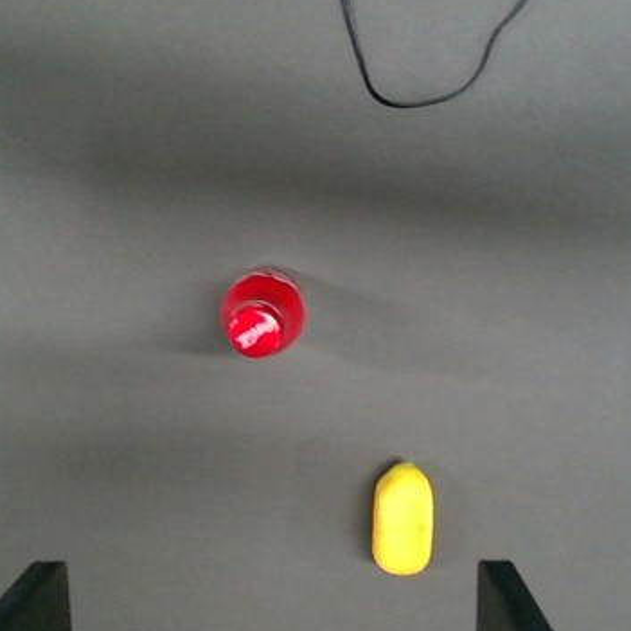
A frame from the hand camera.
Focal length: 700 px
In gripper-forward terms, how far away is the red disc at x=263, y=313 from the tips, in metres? 0.210 metres
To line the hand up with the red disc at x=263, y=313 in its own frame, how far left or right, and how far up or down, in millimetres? left 15 millimetres, then up 39 millimetres
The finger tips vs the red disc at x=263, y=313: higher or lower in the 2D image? lower
